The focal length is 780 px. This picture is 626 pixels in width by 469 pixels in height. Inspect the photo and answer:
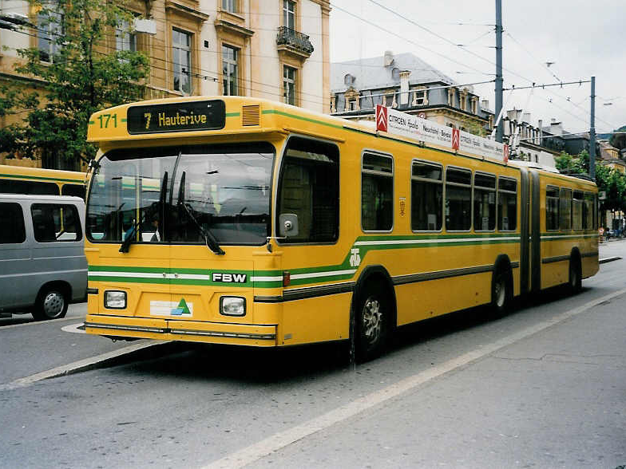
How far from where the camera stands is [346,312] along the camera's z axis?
8.48 meters

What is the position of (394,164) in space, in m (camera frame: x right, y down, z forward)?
(1.03, -0.88, 9.72)

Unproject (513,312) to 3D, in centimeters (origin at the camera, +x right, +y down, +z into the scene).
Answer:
(381, 148, 1476)

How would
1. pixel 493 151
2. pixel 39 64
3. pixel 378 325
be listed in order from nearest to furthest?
1. pixel 378 325
2. pixel 493 151
3. pixel 39 64

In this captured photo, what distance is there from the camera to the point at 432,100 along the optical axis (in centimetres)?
6918

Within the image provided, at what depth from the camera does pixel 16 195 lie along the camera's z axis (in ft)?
43.1

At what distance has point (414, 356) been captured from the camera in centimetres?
960

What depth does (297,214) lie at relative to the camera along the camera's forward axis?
25.4 feet

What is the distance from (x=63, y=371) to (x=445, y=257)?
562cm

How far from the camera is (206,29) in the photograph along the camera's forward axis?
94.7 ft

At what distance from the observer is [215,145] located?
7743 mm

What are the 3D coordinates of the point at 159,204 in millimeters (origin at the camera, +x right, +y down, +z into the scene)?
(-1565, -305, 7900)

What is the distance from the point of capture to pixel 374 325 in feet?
30.2

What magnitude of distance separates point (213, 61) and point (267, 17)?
12.0 ft

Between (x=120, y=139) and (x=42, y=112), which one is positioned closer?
(x=120, y=139)

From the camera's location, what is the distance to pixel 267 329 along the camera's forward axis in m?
7.32

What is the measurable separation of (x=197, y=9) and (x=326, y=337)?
74.9ft

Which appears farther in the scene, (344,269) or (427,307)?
(427,307)

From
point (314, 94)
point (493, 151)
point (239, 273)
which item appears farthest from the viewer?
point (314, 94)

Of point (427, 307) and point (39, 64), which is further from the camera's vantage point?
point (39, 64)

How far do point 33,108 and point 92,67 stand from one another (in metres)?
1.84

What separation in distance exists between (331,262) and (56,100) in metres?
13.4

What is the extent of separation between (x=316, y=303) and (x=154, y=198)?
198 cm
